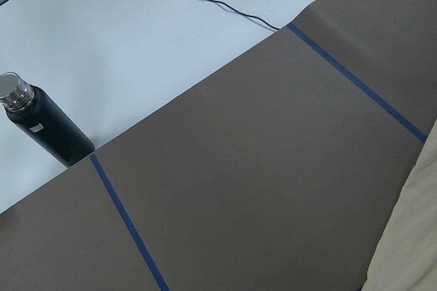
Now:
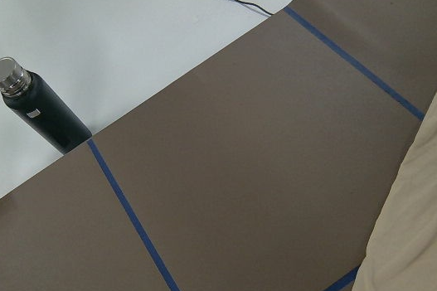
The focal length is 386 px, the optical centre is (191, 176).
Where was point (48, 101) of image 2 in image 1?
[51, 116]
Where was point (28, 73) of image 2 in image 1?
[31, 87]
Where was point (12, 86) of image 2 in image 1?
[15, 101]
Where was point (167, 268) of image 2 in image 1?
[169, 287]
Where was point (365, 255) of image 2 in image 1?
[366, 279]
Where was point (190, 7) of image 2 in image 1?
[193, 19]
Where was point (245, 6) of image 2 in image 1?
[249, 19]
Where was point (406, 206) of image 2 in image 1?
[408, 229]
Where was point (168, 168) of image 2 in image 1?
[170, 185]
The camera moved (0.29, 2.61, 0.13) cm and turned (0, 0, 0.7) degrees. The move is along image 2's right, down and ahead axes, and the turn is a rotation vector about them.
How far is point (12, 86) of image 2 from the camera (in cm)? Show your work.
Match in image 1: (15, 101)
Lens distortion: small
Without the rotation = (15, 101) rotated by (0, 0, -0.7) degrees = (14, 103)
Shift in y = 103 - 86 = 17 px
Pixels from centre = 103 - 176 = -73 px
Depth = (focal length × move down - pixels from centre × move ahead) / shift = (386 × 2.61 - (-73) × 0.13) / 17 = (1007.46 - (-9.49)) / 17 = 1016.95 / 17 = 59.8 cm
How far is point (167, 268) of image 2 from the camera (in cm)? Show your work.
Match in image 1: (169, 287)
Lens distortion: small
Without the rotation = (169, 287) rotated by (0, 0, -0.7) degrees = (170, 287)
Shift in y = 287 - 268 = 19 px
Pixels from centre = 287 - 176 = 111 px
Depth = (focal length × move down - pixels from centre × move ahead) / shift = (386 × 2.61 - 111 × 0.13) / 19 = (1007.46 - 14.43) / 19 = 993.03 / 19 = 52.3 cm
